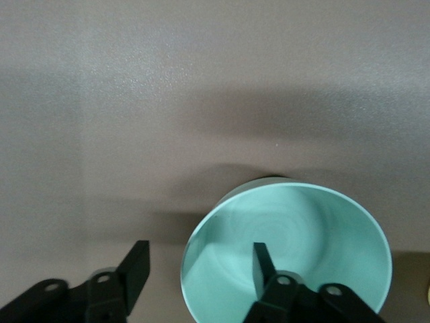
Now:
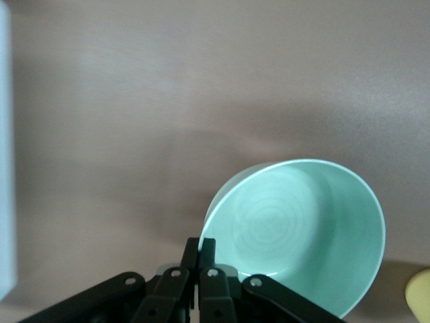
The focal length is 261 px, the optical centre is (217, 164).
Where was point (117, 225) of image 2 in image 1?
[25, 232]
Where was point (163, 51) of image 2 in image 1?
out of view
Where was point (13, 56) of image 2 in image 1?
out of view
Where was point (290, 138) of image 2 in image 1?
[244, 88]
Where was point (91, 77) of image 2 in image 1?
out of view
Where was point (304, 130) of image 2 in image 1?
[263, 74]
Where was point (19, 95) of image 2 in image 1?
out of view
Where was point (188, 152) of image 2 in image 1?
[102, 122]
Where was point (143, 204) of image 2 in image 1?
[54, 200]
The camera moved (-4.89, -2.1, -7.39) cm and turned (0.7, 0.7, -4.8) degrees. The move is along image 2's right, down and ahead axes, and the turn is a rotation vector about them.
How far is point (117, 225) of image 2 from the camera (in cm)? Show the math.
In image 1: (25, 232)
Lens distortion: small
Corrected for the turn = (25, 232) rotated by (-0.7, -0.7, 4.8) degrees = (14, 219)
Disparity in x = 14 - 117 = -103 px
Pixels from centre = 14 - 217 = -203 px
Depth = (focal length * move right - pixels from centre * move ahead) / disparity = (261 * (-4.89) - (-203) * (-7.39)) / (-103) = (-1276.29 - 1500.17) / (-103) = -2776.46 / (-103) = 27.0 cm
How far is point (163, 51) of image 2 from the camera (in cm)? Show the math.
In image 1: out of view, so can't triangulate
Estimated depth ~ 22.6 cm
